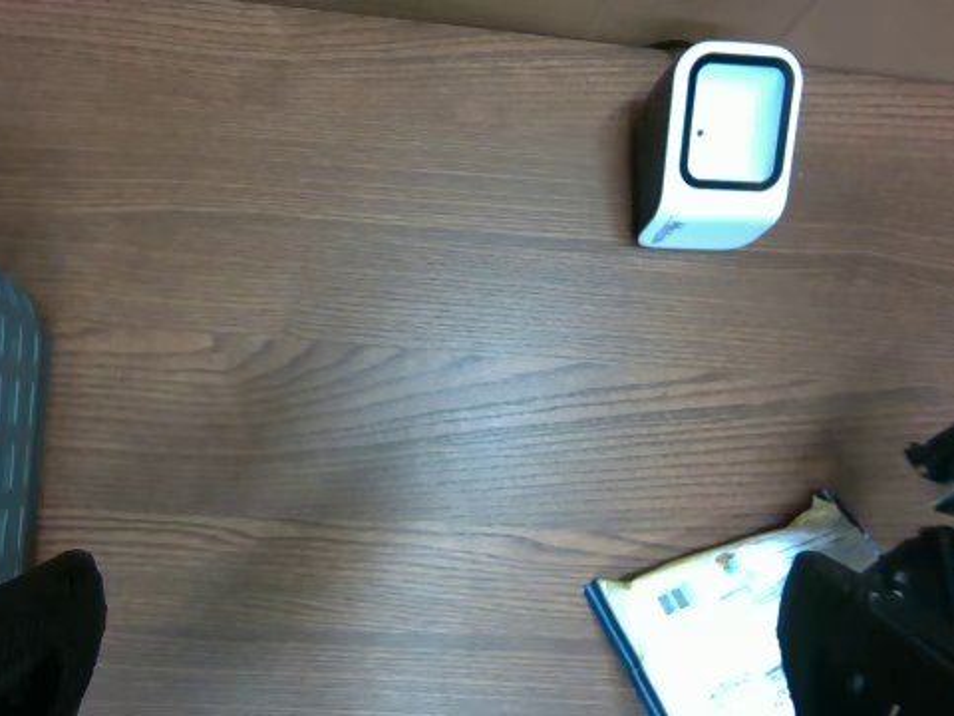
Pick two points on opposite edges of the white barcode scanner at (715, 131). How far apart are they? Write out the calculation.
Physical span ≈ 13.6 cm
Opposite edges: (702, 249), (725, 43)
Apparent span = √((725 - 702)² + (249 - 43)²) = 207 px
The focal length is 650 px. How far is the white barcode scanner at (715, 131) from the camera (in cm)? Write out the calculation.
Depth = focal length · physical span / apparent span = 650 · 13.6 / 207 = 42.7 cm
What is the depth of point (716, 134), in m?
0.419
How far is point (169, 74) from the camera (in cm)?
46.7
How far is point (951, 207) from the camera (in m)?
0.517
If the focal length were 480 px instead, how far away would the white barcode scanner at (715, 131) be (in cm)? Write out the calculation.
Depth = focal length · physical span / apparent span = 480 · 13.6 / 207 = 31.5 cm
